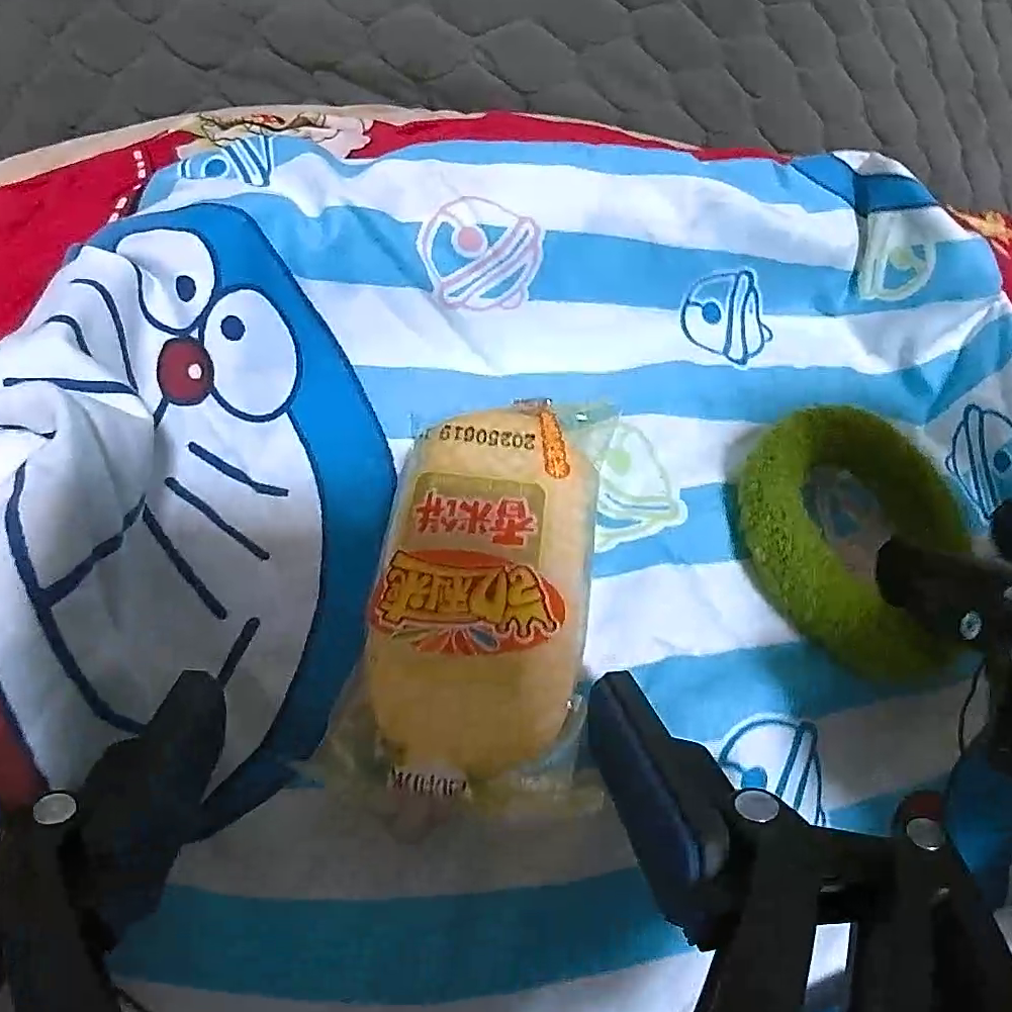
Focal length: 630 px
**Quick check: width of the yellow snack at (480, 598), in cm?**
About 3.9 centimetres.

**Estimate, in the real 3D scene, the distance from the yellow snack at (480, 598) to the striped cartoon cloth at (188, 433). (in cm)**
That's roughly 9.1 centimetres.

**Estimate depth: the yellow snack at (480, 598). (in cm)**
It's about 11.1 centimetres away.

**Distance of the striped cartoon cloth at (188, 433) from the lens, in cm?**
15.5 centimetres from the camera.

